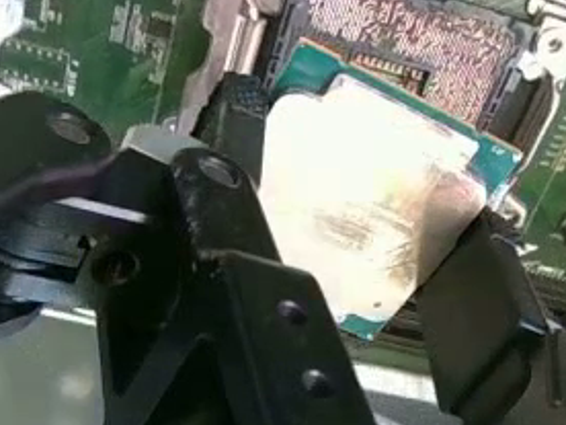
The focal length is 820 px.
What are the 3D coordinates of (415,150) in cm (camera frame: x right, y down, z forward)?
(2.3, -1.0, 13.8)

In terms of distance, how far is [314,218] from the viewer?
14.6cm

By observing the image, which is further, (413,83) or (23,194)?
(413,83)

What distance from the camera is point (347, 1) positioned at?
0.627 feet

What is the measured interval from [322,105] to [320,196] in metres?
0.017

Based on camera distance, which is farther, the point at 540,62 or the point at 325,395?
the point at 540,62

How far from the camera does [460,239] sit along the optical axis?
150 millimetres

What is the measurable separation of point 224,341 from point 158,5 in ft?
0.437

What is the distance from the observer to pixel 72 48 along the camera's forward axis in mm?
204

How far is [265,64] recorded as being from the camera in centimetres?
19.9

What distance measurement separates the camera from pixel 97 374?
22.7 centimetres

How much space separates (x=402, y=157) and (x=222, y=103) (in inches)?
1.27

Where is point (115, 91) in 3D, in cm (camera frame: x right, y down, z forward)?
(-4.2, -3.1, 21.0)

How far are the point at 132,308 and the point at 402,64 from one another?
0.381ft

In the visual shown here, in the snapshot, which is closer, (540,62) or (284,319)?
(284,319)

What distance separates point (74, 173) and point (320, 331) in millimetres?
36

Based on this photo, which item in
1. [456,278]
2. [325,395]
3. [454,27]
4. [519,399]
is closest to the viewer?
[325,395]

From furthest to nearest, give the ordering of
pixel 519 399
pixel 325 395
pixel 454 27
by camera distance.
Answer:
pixel 454 27 → pixel 519 399 → pixel 325 395

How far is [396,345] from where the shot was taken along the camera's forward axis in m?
0.250

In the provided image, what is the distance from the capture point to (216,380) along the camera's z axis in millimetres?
85

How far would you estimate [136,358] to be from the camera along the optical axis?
10.5cm

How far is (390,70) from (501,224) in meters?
0.070

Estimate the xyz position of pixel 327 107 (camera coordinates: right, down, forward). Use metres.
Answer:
(0.007, -0.017, 0.135)
